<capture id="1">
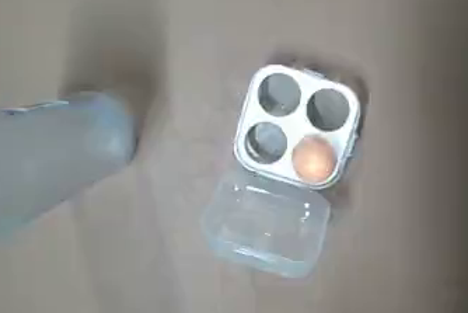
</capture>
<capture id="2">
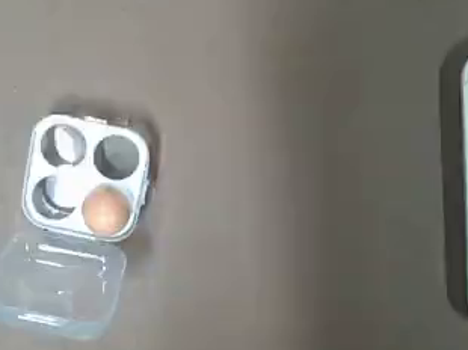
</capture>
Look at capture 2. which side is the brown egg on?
left
